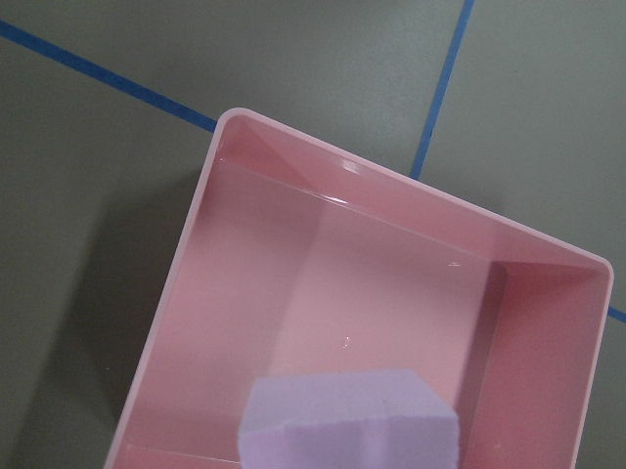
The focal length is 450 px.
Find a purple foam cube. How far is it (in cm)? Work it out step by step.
Pixel: (381, 419)
Edge pixels: (243, 419), (457, 419)
Size in the image = 457 - 243 = 214 px
Real size ~ 6.4 cm
Distance = focal length * real size / size in the image = 450 * 6.4 / 214 = 13.5 cm
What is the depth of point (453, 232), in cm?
37.9
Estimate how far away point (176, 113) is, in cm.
34.6
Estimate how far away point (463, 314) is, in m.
0.43
